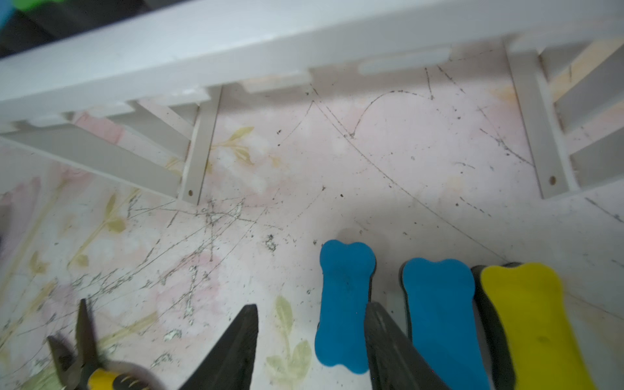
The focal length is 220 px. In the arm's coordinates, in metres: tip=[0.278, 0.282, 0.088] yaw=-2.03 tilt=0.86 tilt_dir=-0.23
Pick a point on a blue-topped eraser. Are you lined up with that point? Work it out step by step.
Blue-topped eraser: at (344, 303)
Going straight down, the gripper lands at: (331, 304)
Offset right in the image ≈ 0.009 m
Offset up in the image ≈ 0.000 m
Image right, in the arm's axes = (cos(yaw), sin(yaw)) = (cos(-2.03), sin(-2.03)) = (-0.443, -0.896)
Image up, in the arm's axes = (-sin(yaw), cos(yaw)) = (0.896, -0.443)
Move = offset right × image right + offset up × image up = 0.009 × (-0.443, -0.896) + 0.000 × (0.896, -0.443) = (-0.004, -0.008) m
New position = tip + move = (0.278, 0.282) + (-0.004, -0.008) = (0.274, 0.274) m
Distance to move = √((-0.004)² + (-0.008)²) = 0.009 m
Lined up (within 0.02 m)? 0.009 < 0.02, so yes
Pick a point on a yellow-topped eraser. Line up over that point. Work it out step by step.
Yellow-topped eraser: at (530, 320)
Going straight down, the gripper lands at: (331, 304)
Offset right in the image ≈ 0.105 m
Offset up in the image ≈ -0.005 m
Image right, in the arm's axes = (cos(yaw), sin(yaw)) = (cos(-2.03), sin(-2.03)) = (-0.443, -0.896)
Image up, in the arm's axes = (-sin(yaw), cos(yaw)) = (0.896, -0.443)
Move = offset right × image right + offset up × image up = 0.105 × (-0.443, -0.896) + (-0.005) × (0.896, -0.443) = (-0.051, -0.092) m
New position = tip + move = (0.278, 0.282) + (-0.051, -0.092) = (0.227, 0.190) m
Distance to move = √((-0.051)² + (-0.092)²) = 0.105 m
Already lined up (within 0.02 m)? 0.105 ≥ 0.02, so no
